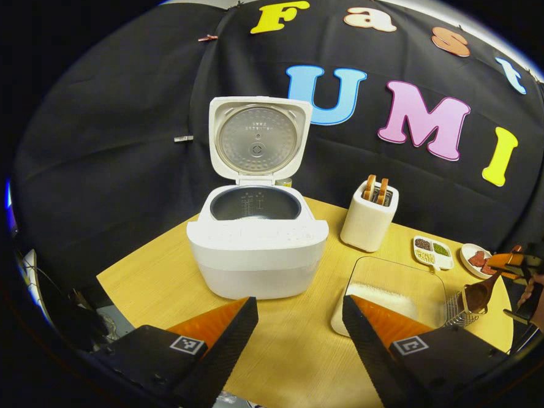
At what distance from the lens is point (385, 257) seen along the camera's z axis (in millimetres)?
479

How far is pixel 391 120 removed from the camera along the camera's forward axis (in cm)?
57.3

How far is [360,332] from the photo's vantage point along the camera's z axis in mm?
86

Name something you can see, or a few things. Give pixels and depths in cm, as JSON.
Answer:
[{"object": "white rice cooker", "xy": [258, 244], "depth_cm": 25.8}, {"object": "pale wooden counter", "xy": [296, 353], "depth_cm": 24.0}]

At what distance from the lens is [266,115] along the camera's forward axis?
1.359ft

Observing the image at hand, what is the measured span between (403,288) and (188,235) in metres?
0.508

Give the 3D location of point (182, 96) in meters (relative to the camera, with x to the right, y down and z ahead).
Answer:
(-0.487, -0.629, 0.795)

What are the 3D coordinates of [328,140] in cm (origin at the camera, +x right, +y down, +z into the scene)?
(21.7, -29.2, 72.5)

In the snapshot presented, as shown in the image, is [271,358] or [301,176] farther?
[301,176]

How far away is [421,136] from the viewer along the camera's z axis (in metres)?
0.538

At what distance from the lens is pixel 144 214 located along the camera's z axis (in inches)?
34.15

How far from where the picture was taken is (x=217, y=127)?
0.429 metres

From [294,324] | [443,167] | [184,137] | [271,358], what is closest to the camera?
[271,358]

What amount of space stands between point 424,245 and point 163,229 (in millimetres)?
1243

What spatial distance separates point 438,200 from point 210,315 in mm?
867

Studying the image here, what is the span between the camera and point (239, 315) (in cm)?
11.3

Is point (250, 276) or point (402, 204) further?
point (402, 204)

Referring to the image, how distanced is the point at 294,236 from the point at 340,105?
65.4 cm
